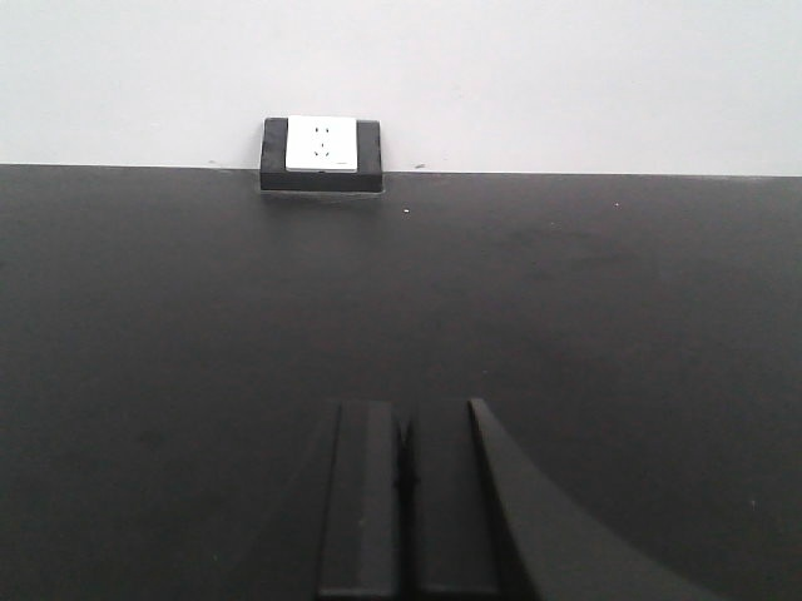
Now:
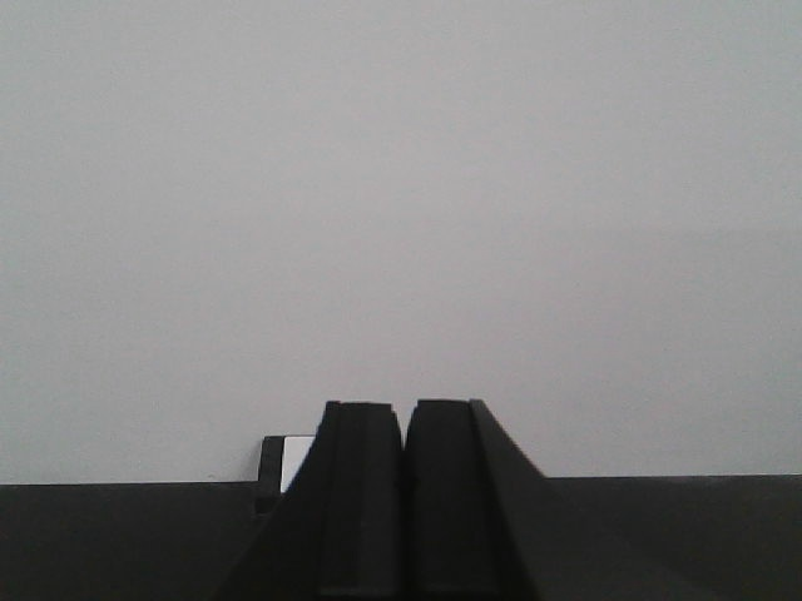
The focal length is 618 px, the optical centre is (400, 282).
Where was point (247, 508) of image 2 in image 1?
[252, 183]
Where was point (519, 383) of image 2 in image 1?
[554, 63]
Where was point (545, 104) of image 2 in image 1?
out of view
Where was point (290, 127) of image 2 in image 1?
out of view
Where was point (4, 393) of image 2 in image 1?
out of view
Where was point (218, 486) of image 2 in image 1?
[220, 167]
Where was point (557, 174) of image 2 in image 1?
out of view
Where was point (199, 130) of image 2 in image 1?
out of view
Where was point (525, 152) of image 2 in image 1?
out of view
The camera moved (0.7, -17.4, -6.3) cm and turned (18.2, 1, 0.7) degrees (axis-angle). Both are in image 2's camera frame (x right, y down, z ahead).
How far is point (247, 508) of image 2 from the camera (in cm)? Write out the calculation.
Same point in image 1: (252, 183)
Lens distortion: small
With the camera's turn undone = (252, 183) rotated by (-18.2, -1, -0.7) degrees = (240, 383)
Disparity in y = 383 - 508 = -125 px
Pixels from centre = 383 - 282 = 101 px
Depth = (focal length * move down - pixels from centre * move ahead) / disparity = (618 * (-17.4) - 101 * (-6.3)) / (-125) = (-10753.2 - (-636.3)) / (-125) = -10116.9 / (-125) = 80.9 cm
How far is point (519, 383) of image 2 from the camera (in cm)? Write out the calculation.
Same point in image 1: (554, 63)
Lens distortion: small
With the camera's turn undone = (554, 63) rotated by (-18.2, -1, -0.7) degrees = (533, 267)
Disparity in y = 267 - 383 = -116 px
Pixels from centre = 267 - 282 = -15 px
Depth = (focal length * move down - pixels from centre * move ahead) / disparity = (618 * (-17.4) - (-15) * (-6.3)) / (-116) = (-10753.2 - 94.5) / (-116) = -10847.7 / (-116) = 93.5 cm
